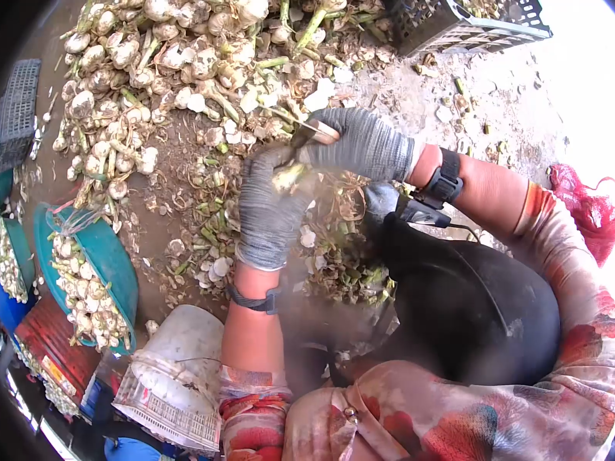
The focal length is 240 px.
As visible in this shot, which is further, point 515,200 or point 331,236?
point 331,236

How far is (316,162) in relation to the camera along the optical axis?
0.250 m

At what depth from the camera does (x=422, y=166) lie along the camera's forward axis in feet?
0.715

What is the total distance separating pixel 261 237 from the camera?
254 mm

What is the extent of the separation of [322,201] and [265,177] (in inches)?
8.01

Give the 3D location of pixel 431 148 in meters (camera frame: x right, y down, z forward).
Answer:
(0.131, -0.089, 0.218)

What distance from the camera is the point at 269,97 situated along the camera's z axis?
0.395m

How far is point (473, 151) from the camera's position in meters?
0.440

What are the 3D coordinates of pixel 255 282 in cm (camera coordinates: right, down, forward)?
(-6.0, 5.9, 26.3)

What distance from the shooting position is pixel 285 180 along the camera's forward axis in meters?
0.276

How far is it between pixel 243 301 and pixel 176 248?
37.8 centimetres

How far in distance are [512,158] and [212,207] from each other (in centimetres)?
76.6

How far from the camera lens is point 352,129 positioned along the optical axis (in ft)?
0.744

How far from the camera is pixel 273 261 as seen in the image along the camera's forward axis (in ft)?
0.865

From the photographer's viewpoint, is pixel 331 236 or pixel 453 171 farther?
pixel 331 236

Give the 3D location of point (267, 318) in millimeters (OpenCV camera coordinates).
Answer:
(-51, 109, 277)

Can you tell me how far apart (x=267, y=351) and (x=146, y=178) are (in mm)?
492

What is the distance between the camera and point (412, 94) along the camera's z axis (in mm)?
401

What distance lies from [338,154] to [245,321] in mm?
223

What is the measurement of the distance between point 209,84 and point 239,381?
19.26 inches
